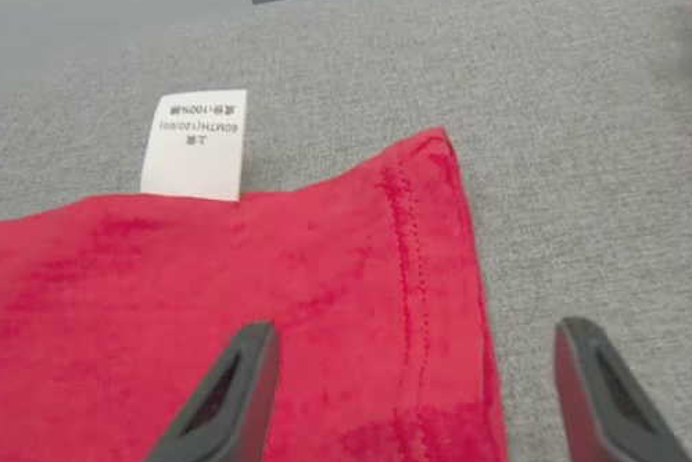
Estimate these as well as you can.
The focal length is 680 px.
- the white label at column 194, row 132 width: 0.025 meters
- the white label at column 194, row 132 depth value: 0.183 meters
